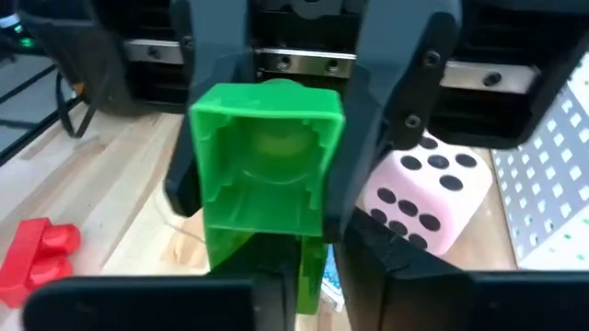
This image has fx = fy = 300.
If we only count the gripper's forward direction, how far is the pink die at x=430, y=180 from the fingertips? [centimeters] About 11.4 cm, forward only.
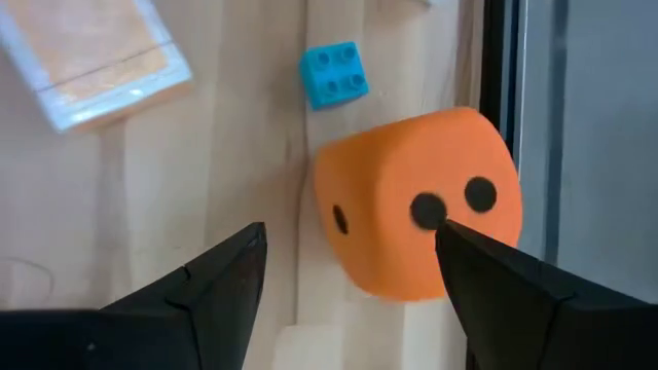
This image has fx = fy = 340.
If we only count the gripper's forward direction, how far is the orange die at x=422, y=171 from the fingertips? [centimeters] About 3.9 cm, forward only.
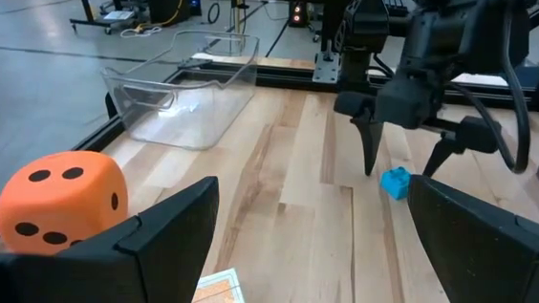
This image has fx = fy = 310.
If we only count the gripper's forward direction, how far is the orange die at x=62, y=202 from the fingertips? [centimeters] About 12.5 cm, forward only.
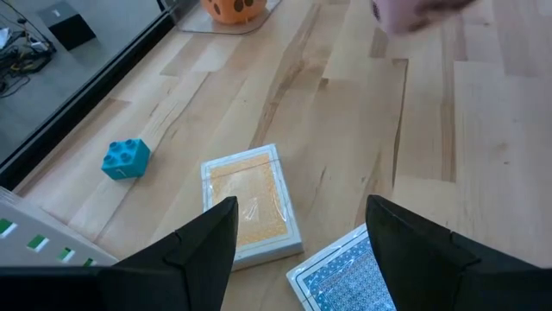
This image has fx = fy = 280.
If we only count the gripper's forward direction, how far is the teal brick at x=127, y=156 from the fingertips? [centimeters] About 14.3 cm, forward only.
